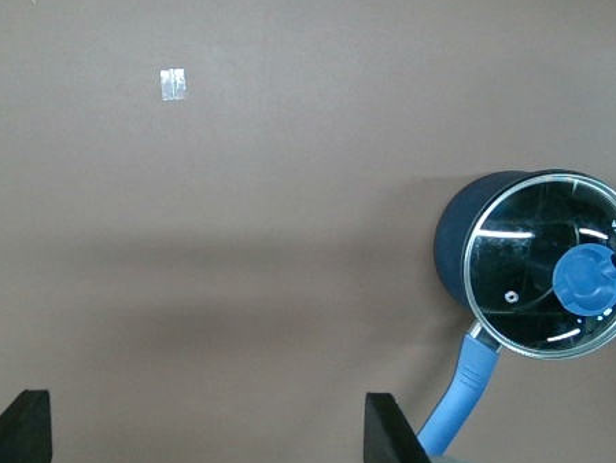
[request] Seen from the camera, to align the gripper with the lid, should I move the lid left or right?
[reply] left
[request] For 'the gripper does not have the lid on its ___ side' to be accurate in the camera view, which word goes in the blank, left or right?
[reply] left
